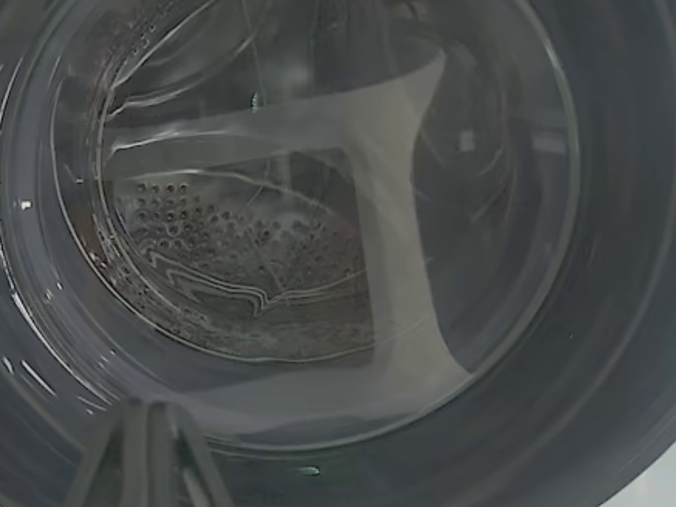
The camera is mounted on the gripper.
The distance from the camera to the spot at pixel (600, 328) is 37.2 cm.
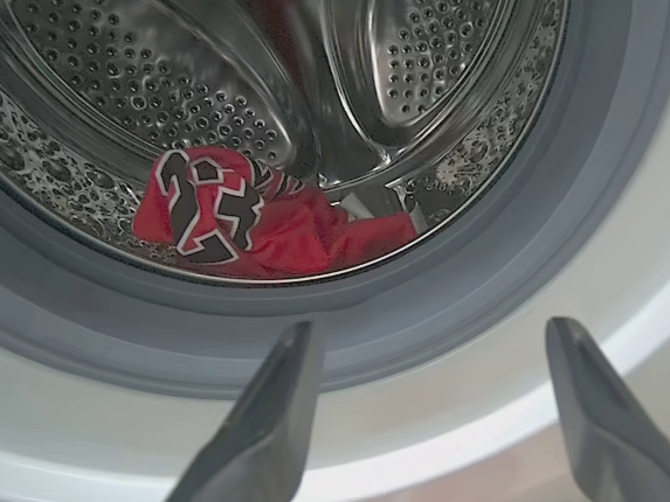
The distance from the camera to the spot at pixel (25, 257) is 25.9 cm.
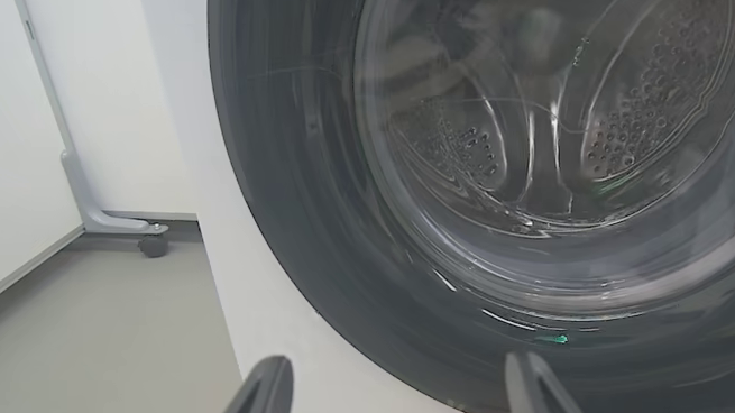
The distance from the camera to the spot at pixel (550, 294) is 42.1 cm.
